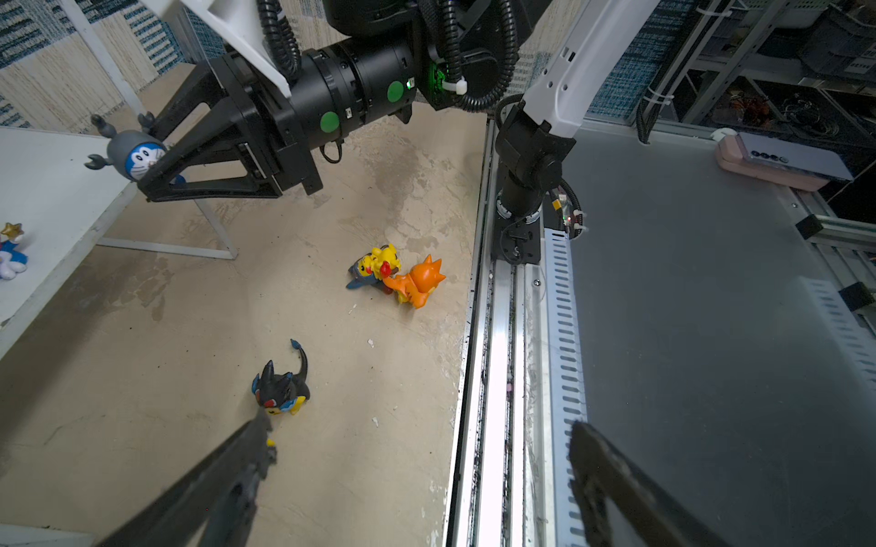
Can you tell how far the orange toy at (415, 286) is from the camera? In mm, please.
The camera sees the orange toy at (415, 286) at a depth of 375 millimetres.
What do the fingertips have to move, sideways, up/down and forward/back, to reach the grey toy at (135, 149)? In mm, please.
The TCP reaches the grey toy at (135, 149) after a tool-frame translation of 169 millimetres left, 63 millimetres up and 134 millimetres forward.
